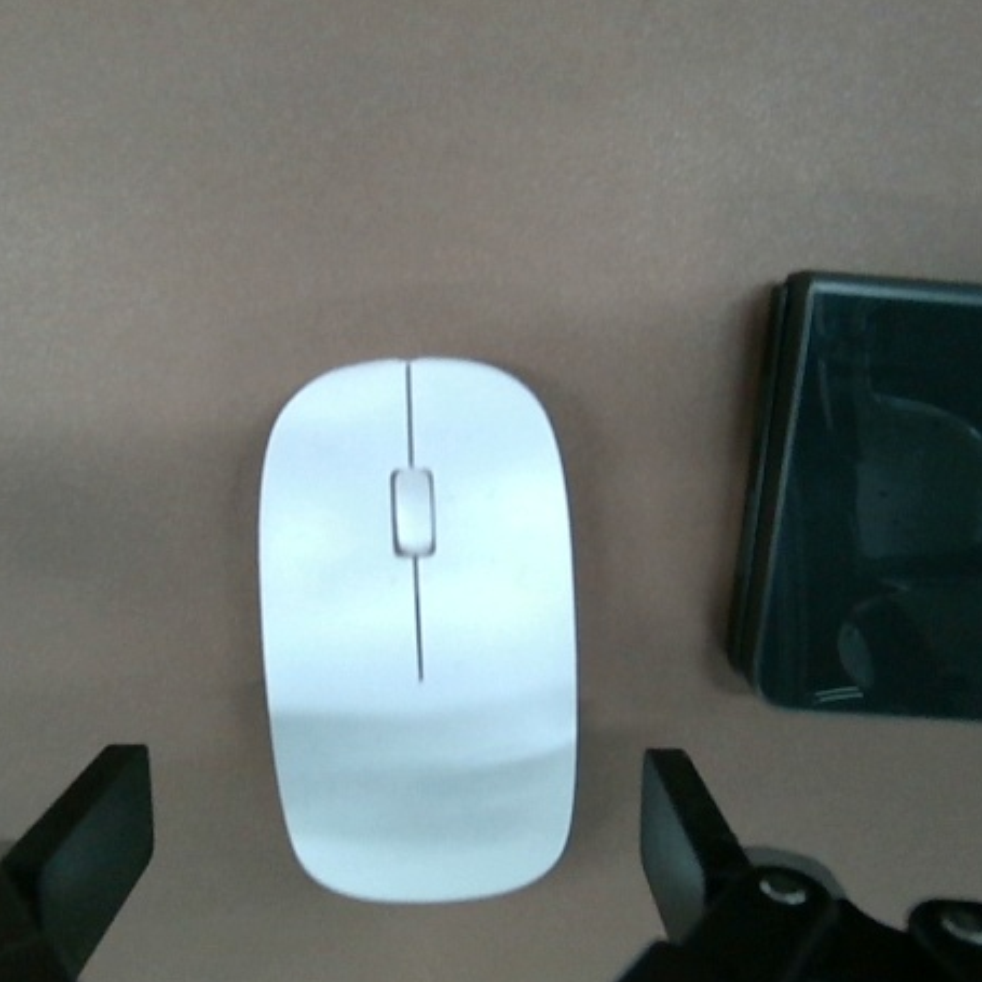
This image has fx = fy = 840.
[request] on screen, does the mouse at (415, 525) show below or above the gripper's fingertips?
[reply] above
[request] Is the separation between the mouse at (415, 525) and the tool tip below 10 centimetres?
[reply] yes
